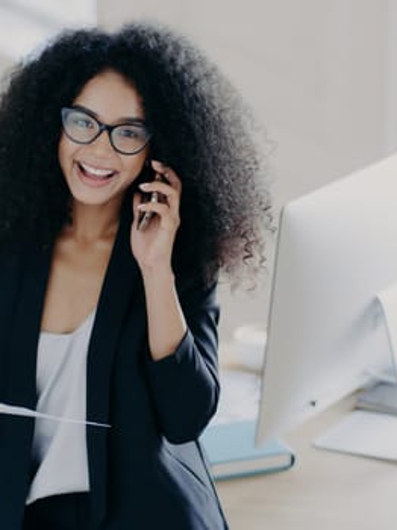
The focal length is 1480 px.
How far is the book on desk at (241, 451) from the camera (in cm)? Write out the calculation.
Opposite edges: (205, 460), (289, 447)
Actual size ≈ 14.4 cm
Size in the image = √((289 − 205)² + (460 − 447)²) = 85 px
Distance = focal length × actual size ÷ size in the image = 1480 × 14.4 ÷ 85 = 250.7 cm
